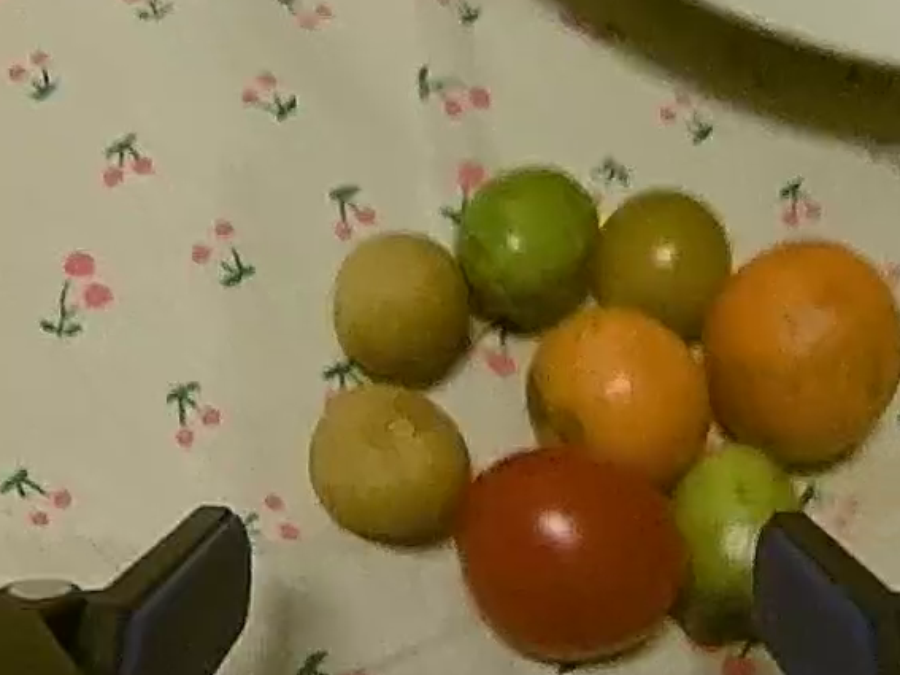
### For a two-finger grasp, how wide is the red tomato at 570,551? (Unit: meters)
0.035 m or so.

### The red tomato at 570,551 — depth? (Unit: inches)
The red tomato at 570,551 sits about 7.2 in away.

